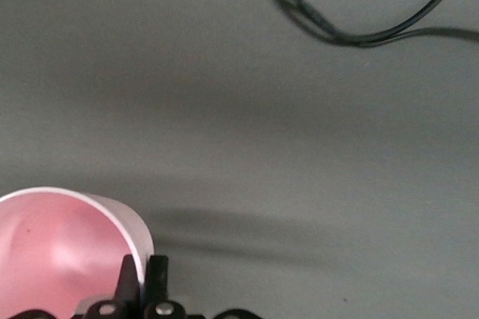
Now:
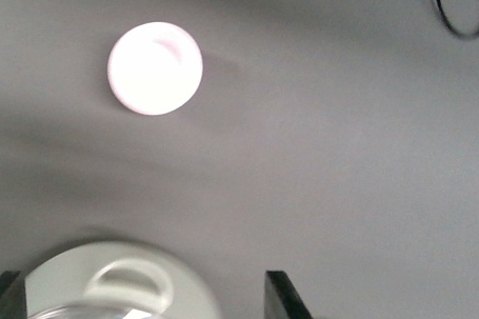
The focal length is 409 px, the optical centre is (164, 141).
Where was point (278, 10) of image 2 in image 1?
[305, 117]
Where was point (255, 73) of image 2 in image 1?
[284, 220]
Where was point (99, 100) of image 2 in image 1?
hidden
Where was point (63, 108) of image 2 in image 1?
out of view
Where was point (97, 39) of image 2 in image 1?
hidden
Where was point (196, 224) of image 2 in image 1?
out of view
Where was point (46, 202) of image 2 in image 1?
out of view
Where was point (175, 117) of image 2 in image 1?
hidden
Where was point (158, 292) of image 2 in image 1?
out of view
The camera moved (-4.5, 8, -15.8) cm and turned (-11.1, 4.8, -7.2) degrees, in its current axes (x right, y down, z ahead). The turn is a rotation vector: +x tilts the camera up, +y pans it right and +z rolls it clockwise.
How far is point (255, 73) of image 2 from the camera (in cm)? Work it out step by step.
Match in image 1: (284, 220)
Lens distortion: small
With the camera's turn undone = (284, 220) rotated by (11.1, -4.8, 7.2) degrees = (240, 151)
Parallax in y = 151 − 73 = 78 px
Pixels from centre = 151 − 141 = 10 px
Depth = (focal length × move down − pixels from centre × move ahead) ÷ parallax = (409 × 8 − 10 × (-15.8)) ÷ 78 = (3272 − (-158)) ÷ 78 = 3430 ÷ 78 = 44.0 cm
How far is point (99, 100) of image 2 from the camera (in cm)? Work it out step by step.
Match in image 1: hidden, so can't triangulate
Depth by eye ≈ 43.6 cm
